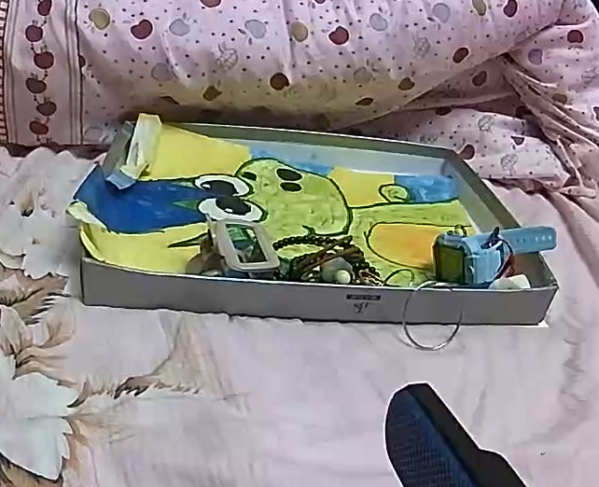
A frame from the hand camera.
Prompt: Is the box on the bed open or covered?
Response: The box is open, with its contents in view.

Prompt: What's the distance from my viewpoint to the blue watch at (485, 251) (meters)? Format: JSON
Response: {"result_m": 0.401}

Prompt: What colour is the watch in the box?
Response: Light blue

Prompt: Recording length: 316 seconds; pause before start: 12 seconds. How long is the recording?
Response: The recording is 316 seconds long.

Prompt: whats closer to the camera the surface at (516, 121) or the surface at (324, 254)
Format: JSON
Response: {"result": "surface at (324, 254)"}

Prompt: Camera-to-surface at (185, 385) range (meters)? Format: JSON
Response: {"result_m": 0.300}

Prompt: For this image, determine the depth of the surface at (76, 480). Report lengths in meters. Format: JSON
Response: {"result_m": 0.228}

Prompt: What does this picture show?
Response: A shallow box lined with a painted cartoon picture and holding a few small items sits on a bed, with patterned bedding behind it.

